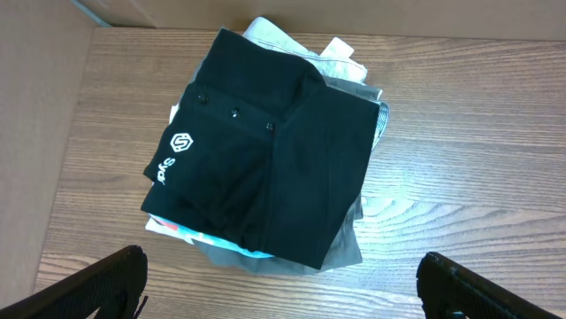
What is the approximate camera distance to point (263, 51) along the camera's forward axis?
32.7 centimetres

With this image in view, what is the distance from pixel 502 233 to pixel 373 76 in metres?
0.281

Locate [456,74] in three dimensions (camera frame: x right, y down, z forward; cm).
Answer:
(26.0, -12.8, 42.9)

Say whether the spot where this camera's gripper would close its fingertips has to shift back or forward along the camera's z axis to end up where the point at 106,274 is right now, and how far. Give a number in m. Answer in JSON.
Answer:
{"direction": "back", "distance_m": 0.021}

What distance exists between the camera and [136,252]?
0.090 metres

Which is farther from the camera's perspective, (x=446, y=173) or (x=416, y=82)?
(x=416, y=82)

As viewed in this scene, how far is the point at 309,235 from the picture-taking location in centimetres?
27.6

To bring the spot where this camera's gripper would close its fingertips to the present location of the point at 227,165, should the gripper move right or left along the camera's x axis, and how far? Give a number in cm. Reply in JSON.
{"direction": "left", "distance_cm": 5.7}

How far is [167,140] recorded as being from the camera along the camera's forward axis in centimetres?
30.6

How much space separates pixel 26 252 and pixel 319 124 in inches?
17.80

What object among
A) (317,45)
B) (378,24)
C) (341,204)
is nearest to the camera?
(341,204)

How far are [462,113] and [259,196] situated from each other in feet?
1.088

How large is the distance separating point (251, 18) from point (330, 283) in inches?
15.85

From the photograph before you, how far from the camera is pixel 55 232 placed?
0.433 m

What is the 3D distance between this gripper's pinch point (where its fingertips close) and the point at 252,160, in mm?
205

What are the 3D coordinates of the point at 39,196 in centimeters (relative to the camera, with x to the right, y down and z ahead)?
(-36.1, 5.3, 42.0)

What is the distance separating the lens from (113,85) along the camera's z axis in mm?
475

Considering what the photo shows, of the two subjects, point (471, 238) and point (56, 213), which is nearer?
point (471, 238)

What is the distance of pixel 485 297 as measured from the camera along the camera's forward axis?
0.214 feet

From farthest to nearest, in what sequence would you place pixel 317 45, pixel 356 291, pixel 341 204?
pixel 317 45 > pixel 356 291 > pixel 341 204

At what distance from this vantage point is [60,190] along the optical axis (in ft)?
1.464

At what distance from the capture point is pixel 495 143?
40.5cm

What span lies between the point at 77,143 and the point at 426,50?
1.878 ft

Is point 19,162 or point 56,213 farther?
point 56,213

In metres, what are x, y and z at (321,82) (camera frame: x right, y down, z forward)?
(0.040, -0.083, 0.307)

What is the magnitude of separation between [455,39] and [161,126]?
0.478 meters

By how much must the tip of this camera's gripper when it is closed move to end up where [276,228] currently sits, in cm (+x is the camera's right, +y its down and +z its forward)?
(-0.6, 3.2, 18.2)
